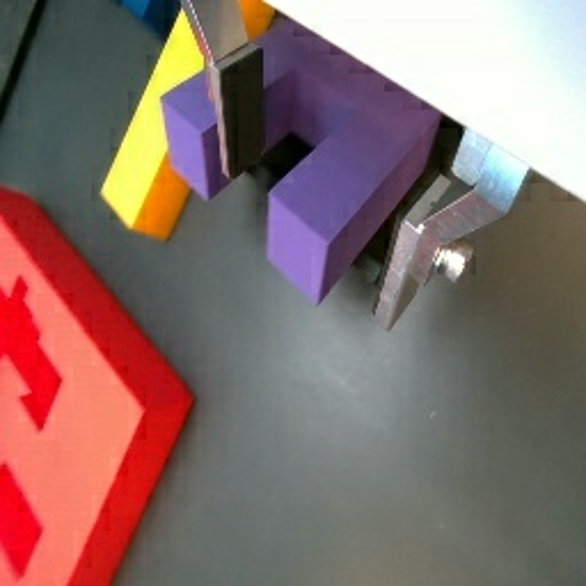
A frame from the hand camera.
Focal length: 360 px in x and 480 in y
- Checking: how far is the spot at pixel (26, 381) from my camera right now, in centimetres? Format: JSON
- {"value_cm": 26}
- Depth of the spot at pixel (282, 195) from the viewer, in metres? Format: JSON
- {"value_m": 0.14}
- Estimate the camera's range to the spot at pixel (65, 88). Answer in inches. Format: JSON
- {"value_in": 13}
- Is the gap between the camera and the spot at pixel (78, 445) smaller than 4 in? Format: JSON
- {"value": false}
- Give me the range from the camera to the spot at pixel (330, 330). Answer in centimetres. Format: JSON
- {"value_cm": 23}
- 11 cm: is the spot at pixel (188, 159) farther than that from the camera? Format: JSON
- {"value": true}
